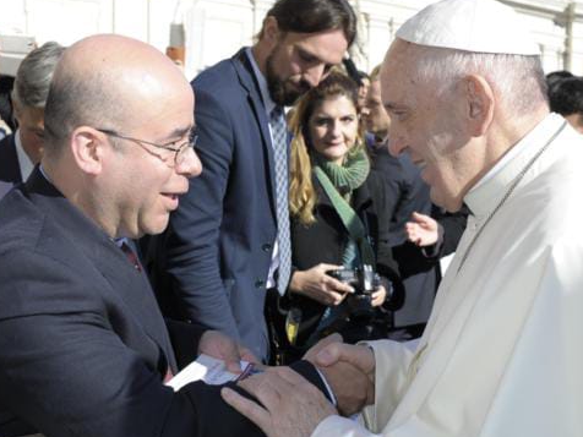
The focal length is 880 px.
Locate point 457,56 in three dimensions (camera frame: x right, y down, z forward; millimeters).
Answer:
(406, -396, 2143)

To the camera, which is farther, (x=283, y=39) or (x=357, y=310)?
(x=357, y=310)

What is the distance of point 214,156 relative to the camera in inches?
130

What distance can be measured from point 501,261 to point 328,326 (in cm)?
251

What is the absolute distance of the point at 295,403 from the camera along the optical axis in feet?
6.62

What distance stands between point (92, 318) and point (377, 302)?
8.67 ft

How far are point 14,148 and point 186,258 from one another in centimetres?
86

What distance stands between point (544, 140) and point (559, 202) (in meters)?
0.23

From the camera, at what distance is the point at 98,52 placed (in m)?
2.09

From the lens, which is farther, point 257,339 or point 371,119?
point 371,119

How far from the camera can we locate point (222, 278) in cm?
348

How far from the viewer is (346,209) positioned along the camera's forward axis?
449 centimetres

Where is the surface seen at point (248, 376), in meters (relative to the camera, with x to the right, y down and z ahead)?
(-0.11, 0.39, 2.18)

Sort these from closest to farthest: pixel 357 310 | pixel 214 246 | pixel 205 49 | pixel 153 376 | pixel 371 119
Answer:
1. pixel 153 376
2. pixel 214 246
3. pixel 357 310
4. pixel 371 119
5. pixel 205 49

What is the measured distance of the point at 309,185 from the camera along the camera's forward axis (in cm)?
440

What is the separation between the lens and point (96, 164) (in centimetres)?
210

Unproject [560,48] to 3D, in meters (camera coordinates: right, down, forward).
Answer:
(13.68, -8.67, 44.60)

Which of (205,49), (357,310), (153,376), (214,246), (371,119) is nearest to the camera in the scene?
(153,376)

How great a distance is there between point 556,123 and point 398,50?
437 millimetres

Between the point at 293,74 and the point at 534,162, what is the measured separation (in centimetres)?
162

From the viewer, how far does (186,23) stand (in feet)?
87.8

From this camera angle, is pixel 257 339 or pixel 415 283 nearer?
pixel 257 339

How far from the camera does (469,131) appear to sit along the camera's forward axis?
7.04ft
